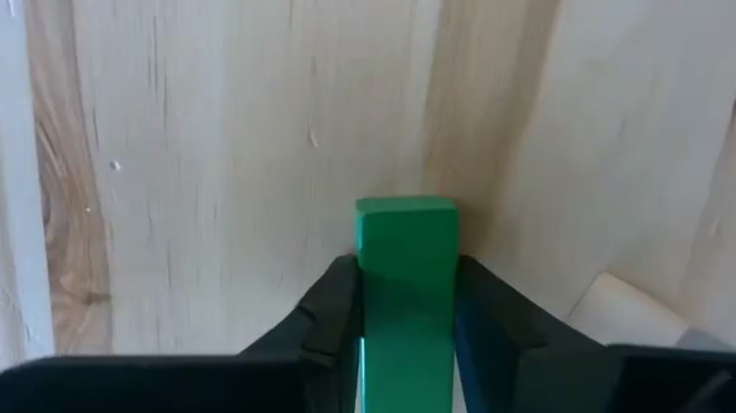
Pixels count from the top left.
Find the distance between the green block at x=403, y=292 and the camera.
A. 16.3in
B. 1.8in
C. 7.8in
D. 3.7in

D

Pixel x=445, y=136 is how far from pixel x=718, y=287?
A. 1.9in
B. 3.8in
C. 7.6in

B

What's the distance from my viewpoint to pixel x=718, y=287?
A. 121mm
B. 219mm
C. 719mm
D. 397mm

A

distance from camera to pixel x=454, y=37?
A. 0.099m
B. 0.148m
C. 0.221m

A

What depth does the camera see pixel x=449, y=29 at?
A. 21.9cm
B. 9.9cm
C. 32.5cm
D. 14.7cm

B

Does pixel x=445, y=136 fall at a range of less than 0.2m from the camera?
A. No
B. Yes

B

